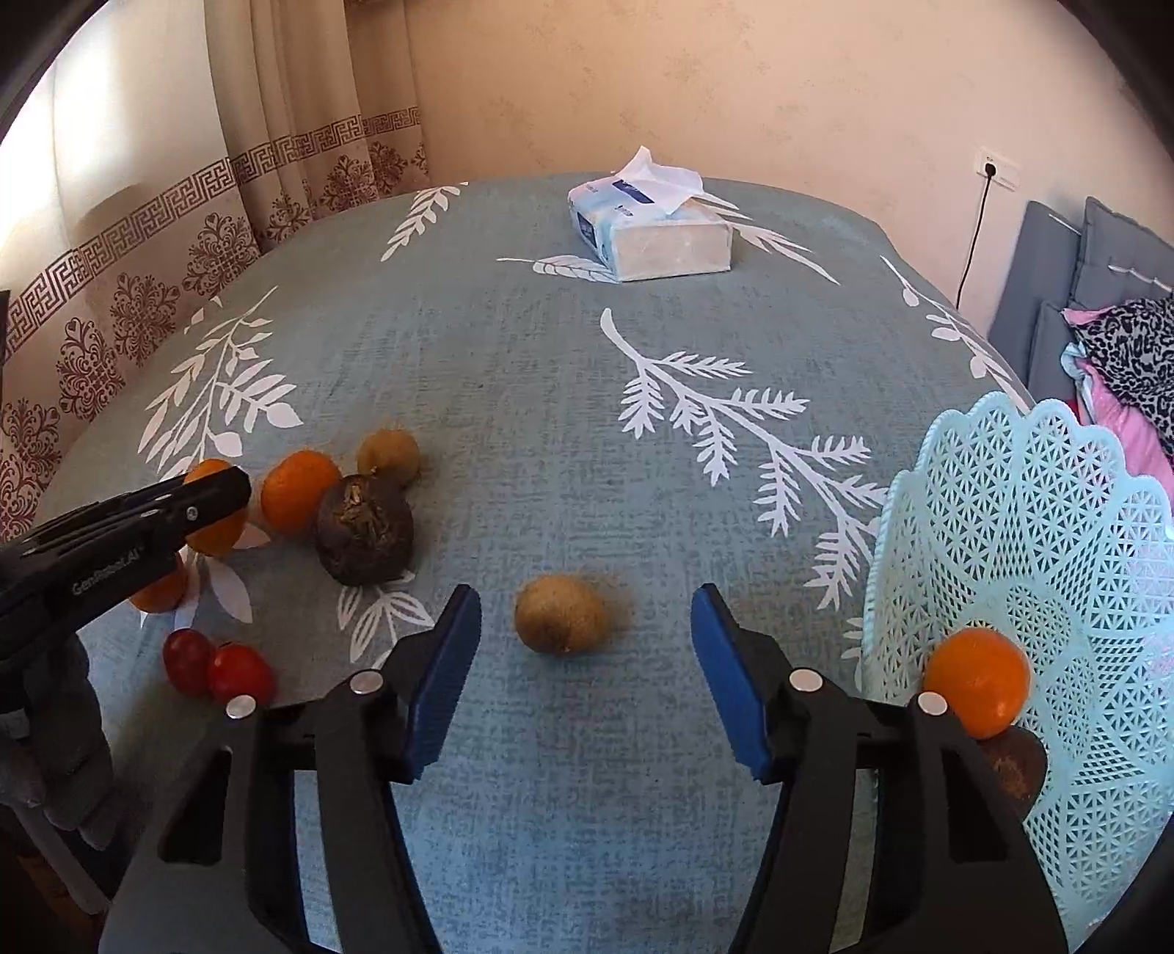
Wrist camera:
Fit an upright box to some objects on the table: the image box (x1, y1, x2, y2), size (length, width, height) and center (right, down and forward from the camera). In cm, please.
brown potato: [514, 575, 611, 654]; [2.7, 2.2, 2.1]; [-0.7, 4.4, 13.3] cm

